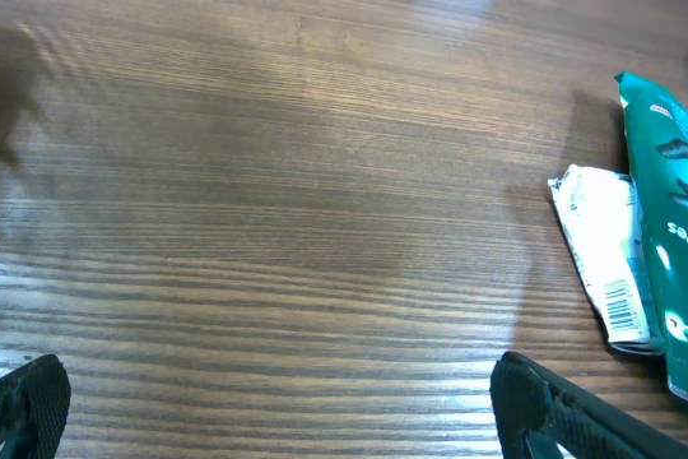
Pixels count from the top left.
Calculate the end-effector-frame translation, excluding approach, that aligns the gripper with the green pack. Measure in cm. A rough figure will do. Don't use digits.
Twenty-seven centimetres to the right / one centimetre up.
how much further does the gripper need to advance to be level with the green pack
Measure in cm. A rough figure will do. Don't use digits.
Twenty-three centimetres.
